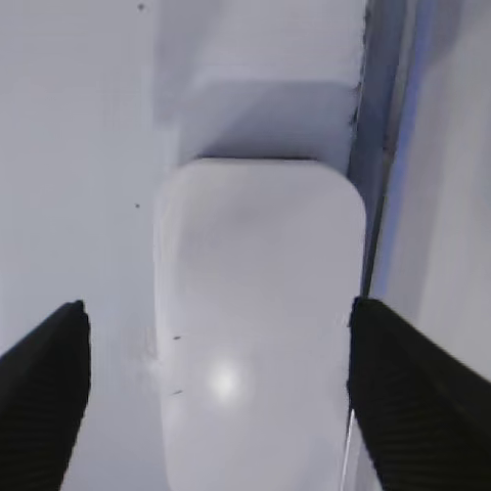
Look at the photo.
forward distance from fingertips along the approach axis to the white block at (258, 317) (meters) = 0.035
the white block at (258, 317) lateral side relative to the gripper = right
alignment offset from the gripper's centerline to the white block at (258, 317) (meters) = right: 0.014, down: 0.020
